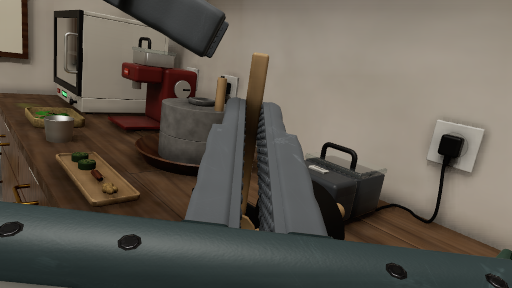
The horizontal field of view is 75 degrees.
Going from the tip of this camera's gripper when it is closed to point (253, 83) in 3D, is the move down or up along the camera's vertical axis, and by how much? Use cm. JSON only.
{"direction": "up", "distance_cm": 2.0}

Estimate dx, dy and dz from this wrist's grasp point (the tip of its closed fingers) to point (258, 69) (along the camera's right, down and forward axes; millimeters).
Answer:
(4, -28, -11)

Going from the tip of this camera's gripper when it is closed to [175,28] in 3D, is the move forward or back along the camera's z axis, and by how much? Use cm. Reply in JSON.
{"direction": "back", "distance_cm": 4.3}

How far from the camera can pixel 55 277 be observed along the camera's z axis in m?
0.060

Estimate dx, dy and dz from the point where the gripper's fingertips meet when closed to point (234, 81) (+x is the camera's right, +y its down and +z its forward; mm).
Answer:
(-69, -194, 912)

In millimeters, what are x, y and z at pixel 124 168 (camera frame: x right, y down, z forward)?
(-282, 53, 716)

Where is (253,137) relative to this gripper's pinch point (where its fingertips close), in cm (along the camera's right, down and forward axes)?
(0.1, 1.2, -0.1)

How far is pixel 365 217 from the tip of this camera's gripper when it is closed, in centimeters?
51.5

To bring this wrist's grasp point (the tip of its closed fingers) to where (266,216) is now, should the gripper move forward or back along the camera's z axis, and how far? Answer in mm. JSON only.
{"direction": "back", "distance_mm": 92}

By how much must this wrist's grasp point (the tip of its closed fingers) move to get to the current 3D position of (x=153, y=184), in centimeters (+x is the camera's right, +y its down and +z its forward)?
(-19.8, 9.5, 44.7)

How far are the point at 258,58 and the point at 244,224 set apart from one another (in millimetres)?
108

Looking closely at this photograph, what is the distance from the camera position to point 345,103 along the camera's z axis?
0.818m

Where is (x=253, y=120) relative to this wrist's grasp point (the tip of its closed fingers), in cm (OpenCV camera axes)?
(0.1, 0.2, -0.4)

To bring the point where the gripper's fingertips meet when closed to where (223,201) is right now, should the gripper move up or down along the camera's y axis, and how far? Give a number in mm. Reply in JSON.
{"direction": "down", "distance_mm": 34}

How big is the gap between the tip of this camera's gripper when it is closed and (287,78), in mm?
773

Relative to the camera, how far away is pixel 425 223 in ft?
2.172

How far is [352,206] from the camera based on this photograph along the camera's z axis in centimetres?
60.4

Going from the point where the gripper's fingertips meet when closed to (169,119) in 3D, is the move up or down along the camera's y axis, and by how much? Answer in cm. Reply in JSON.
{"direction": "up", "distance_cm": 3.9}
